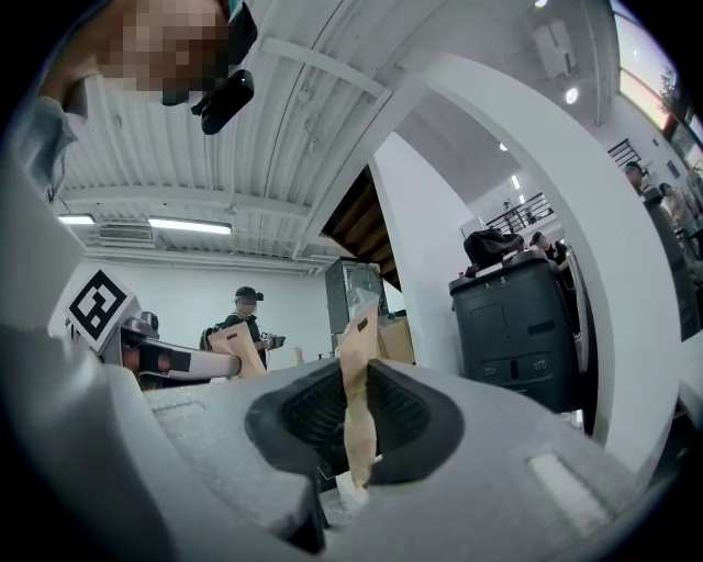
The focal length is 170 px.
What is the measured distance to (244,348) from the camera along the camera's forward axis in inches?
6.45

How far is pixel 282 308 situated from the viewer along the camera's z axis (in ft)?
10.05

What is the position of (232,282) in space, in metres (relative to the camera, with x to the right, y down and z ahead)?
(-2.363, 0.137, 2.744)

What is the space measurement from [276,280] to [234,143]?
2588 mm

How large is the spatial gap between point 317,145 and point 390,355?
1911 mm

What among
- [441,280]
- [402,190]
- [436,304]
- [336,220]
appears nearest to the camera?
[436,304]

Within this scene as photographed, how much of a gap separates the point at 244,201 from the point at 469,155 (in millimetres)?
6088

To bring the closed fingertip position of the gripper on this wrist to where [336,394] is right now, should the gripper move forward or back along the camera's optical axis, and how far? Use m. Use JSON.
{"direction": "back", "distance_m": 0.023}

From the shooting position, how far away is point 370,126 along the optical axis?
1095 millimetres

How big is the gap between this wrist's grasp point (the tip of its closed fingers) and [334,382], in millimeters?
25

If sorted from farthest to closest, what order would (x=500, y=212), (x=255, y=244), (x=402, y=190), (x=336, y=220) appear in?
(x=500, y=212)
(x=255, y=244)
(x=336, y=220)
(x=402, y=190)

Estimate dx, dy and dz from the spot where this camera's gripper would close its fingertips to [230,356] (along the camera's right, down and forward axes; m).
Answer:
(-0.134, 0.037, 0.042)

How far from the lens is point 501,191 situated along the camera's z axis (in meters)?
4.20

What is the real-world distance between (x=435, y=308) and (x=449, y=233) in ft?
3.38

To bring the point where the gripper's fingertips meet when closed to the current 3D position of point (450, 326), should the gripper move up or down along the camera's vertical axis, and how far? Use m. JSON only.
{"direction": "down", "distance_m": 0.300}

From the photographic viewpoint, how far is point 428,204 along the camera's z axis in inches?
62.69

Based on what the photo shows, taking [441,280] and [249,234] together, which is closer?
[441,280]

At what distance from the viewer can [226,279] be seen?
8.882 feet

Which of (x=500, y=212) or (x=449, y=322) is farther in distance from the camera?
(x=500, y=212)

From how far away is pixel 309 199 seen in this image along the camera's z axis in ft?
6.80

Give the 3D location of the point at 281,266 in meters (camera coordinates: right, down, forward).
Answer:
(-1.436, -0.181, 3.047)

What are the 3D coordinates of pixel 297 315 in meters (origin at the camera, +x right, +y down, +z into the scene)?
(-1.173, 0.799, 3.152)

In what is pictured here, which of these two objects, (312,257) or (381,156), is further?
(312,257)

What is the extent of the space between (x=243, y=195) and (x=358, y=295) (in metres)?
1.88

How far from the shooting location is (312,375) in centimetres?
7.6

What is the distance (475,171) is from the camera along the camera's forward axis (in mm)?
4235

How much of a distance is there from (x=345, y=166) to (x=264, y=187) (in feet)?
3.46
